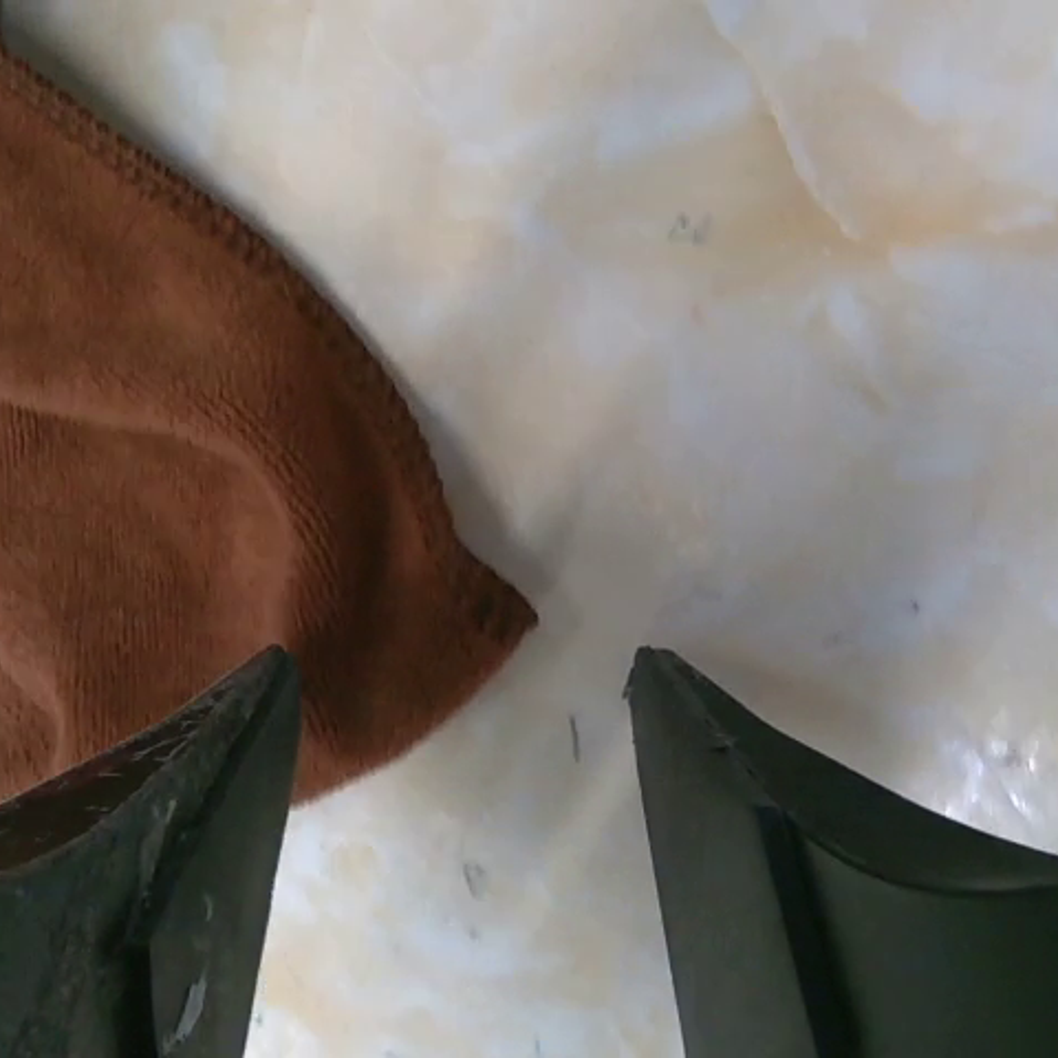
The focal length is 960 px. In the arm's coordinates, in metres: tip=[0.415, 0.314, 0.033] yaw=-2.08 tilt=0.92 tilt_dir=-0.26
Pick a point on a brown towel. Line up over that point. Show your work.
Brown towel: at (25, 430)
Going straight down, the gripper lands at: (490, 659)
Offset right in the image ≈ -0.091 m
Offset up in the image ≈ 0.040 m
Image right, in the arm's axes = (cos(yaw), sin(yaw)) = (cos(-2.08), sin(-2.08)) = (-0.487, -0.873)
Image up, in the arm's axes = (-sin(yaw), cos(yaw)) = (0.873, -0.487)
Move = offset right × image right + offset up × image up = -0.091 × (-0.487, -0.873) + 0.040 × (0.873, -0.487) = (0.079, 0.060) m
New position = tip + move = (0.415, 0.314) + (0.079, 0.060) = (0.494, 0.374) m
Length of the move = √(0.079² + 0.060²) = 0.099 m
Lined up before moving (within 0.02 m)? 0.099 ≥ 0.02, so no
